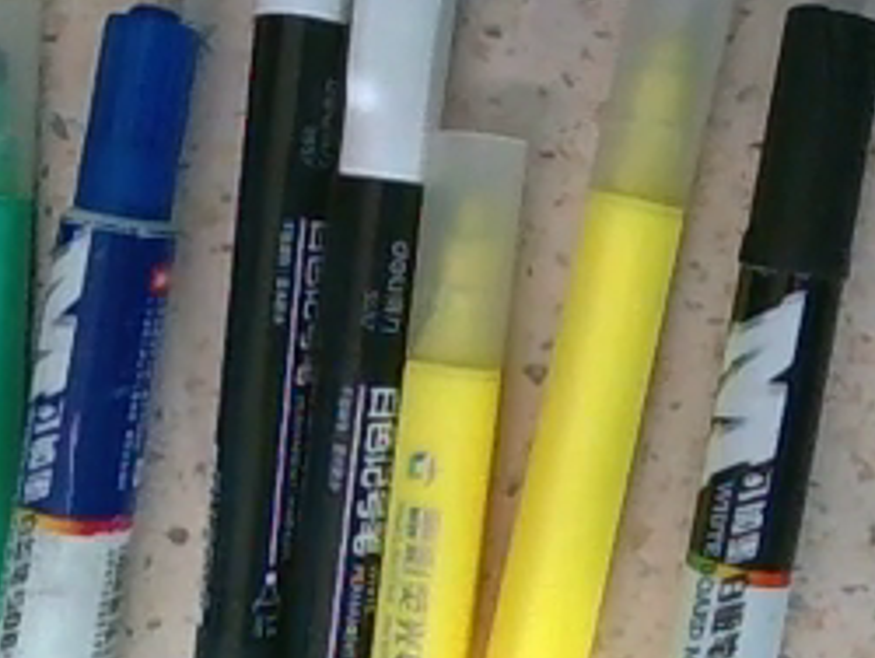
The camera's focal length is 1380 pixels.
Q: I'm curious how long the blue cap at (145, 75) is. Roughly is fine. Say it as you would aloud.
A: three centimetres
